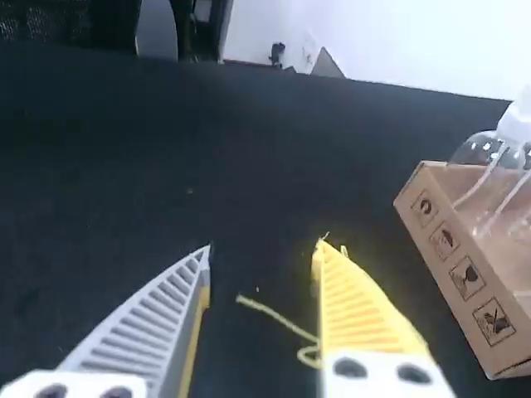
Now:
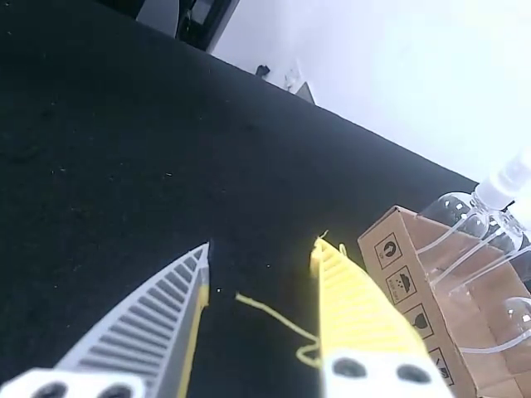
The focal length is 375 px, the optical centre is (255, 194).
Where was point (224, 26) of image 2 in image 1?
[229, 18]
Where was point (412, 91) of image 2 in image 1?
[435, 24]
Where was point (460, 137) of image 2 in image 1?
[497, 58]
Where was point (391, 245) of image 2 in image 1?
[426, 203]
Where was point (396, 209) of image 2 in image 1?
[423, 165]
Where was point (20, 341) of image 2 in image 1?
hidden
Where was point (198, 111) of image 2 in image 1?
[207, 122]
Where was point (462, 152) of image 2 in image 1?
[504, 73]
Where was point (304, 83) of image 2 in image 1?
[322, 48]
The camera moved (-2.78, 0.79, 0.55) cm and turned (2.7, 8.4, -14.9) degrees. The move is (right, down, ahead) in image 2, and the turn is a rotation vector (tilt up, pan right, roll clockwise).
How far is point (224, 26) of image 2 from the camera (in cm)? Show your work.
Same point in image 1: (229, 18)
Lens distortion: small
Without the rotation = (229, 18) rotated by (-2.7, -8.4, 14.9) degrees = (219, 29)
Parallax in x = 219 − 224 = -5 px, too small to triangulate
Estimated depth ≈ 171.2 cm
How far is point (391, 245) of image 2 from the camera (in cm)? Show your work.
Same point in image 1: (426, 203)
Lens distortion: small
Without the rotation = (426, 203) rotated by (-2.7, -8.4, 14.9) degrees = (355, 254)
Parallax in x = 355 − 391 = -36 px
Pixels from centre = 355 − 255 = 100 px
Depth = (focal length × move right − pixels from centre × move ahead) / parallax = (375 × (-2.78) − 100 × 0.55) / (-36) = (-1042.5 − 55) / (-36) = -1097.5 / (-36) = 30.5 cm
